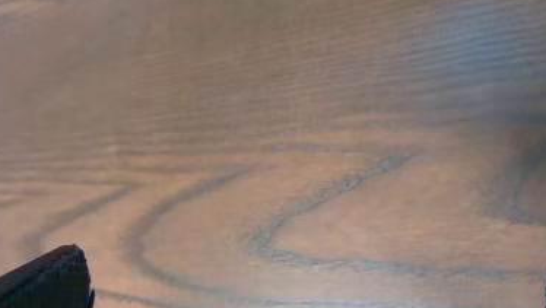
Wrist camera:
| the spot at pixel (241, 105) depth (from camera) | 32.0cm. |
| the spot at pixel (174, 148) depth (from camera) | 33.8cm. |
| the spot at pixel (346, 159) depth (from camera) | 27.7cm. |
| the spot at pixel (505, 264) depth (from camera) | 22.7cm. |
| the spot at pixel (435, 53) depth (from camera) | 26.7cm. |
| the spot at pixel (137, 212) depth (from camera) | 33.9cm. |
